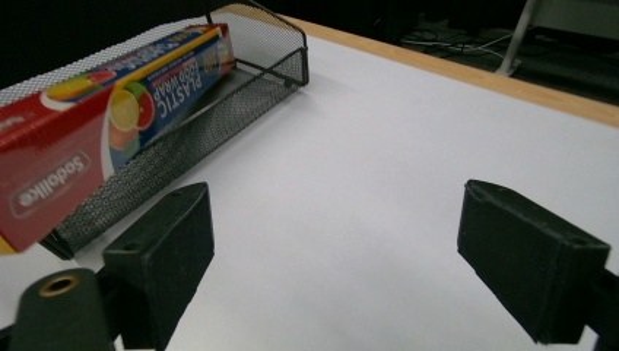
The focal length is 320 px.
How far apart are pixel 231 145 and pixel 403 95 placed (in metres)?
0.21

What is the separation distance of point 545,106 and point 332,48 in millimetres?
282

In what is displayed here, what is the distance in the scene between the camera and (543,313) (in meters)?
0.07

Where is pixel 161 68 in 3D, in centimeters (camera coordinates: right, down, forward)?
(-12.9, -9.3, 27.6)

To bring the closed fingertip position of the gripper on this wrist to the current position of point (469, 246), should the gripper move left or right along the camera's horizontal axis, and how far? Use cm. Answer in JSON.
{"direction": "right", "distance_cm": 3.8}

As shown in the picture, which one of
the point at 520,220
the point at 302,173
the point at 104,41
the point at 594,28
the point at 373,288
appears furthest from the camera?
the point at 594,28

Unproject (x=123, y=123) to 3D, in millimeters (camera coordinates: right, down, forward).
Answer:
(-140, -39, 238)

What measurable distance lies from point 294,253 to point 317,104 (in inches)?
7.70

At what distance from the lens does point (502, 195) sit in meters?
0.08

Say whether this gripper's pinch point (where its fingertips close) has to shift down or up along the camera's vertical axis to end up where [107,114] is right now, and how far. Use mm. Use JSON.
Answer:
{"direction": "up", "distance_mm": 49}

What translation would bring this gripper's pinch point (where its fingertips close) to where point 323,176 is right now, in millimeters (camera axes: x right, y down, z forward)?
(5, -6, 188)

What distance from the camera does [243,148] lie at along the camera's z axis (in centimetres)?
33.3

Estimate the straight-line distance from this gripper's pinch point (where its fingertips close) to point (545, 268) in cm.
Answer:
6.3

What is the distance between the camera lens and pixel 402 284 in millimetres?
226

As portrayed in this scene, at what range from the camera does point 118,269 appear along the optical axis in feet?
0.20

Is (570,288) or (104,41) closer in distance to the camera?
(570,288)

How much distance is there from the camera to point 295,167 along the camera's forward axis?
12.18 inches

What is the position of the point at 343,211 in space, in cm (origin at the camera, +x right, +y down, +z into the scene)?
(3.0, 3.1, 27.1)

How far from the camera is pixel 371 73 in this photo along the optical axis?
41.7 centimetres

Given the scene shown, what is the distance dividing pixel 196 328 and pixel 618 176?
36.9 cm

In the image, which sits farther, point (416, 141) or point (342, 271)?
point (416, 141)

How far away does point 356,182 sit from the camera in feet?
0.96

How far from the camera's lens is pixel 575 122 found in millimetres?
326

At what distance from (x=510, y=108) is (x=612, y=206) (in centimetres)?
13.5

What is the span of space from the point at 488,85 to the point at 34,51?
2.168 ft

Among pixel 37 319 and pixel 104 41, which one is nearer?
pixel 37 319

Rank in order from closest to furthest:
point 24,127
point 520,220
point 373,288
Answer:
point 520,220 → point 24,127 → point 373,288
